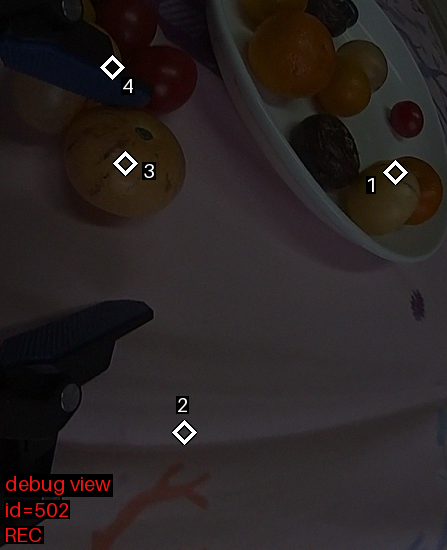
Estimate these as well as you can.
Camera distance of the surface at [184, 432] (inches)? ~5.3 in
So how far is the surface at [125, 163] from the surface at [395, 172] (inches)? ~5.5 in
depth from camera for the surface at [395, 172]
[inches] ~7.0 in
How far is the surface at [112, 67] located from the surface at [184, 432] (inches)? ~4.9 in
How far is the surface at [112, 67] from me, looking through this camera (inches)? ~3.3 in
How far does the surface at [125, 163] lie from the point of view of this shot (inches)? ~4.2 in
